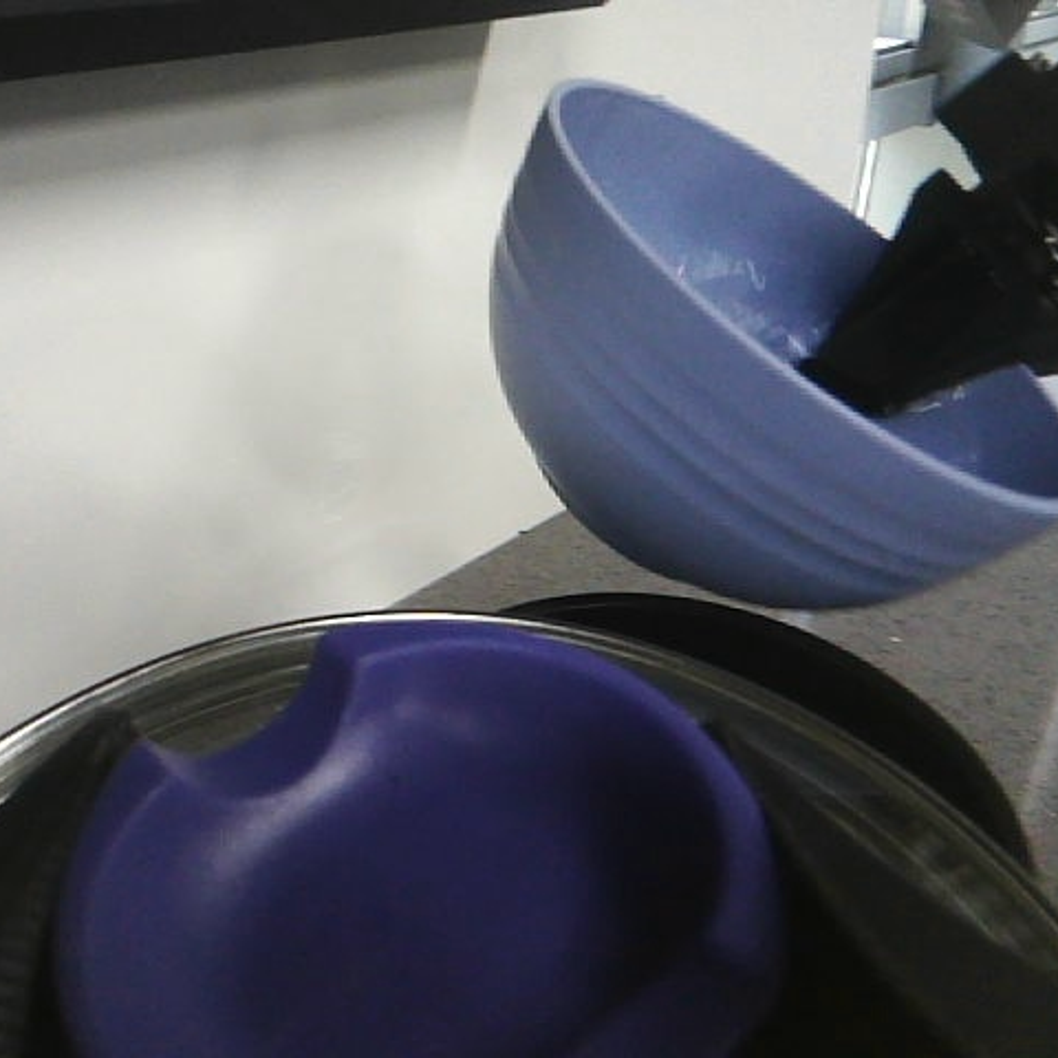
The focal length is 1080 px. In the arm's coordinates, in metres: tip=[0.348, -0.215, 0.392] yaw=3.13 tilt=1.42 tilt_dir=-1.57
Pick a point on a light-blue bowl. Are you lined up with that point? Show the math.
Light-blue bowl: pixel (684, 402)
Going straight down, the gripper lands at: (409, 793)
Error right in the image ≈ 0.055 m
Error up in the image ≈ 0.112 m
Image right, in the arm's axes = (cos(yaw), sin(yaw)) = (cos(3.13), sin(3.13)) = (-1.000, 0.012)
Image up, in the arm's axes = (-sin(yaw), cos(yaw)) = (-0.012, -1.000)
Move = error right · image right + error up · image up = 0.055 · (-1.000, 0.012) + 0.112 · (-0.012, -1.000) = (-0.056, -0.111) m
Goal = tip + move = (0.348, -0.215) + (-0.056, -0.111) = (0.292, -0.326) m
Distance to move = √((-0.056)² + (-0.111)²) = 0.124 m
Lined up (within 0.02 m)? 0.124 ≥ 0.02, so no
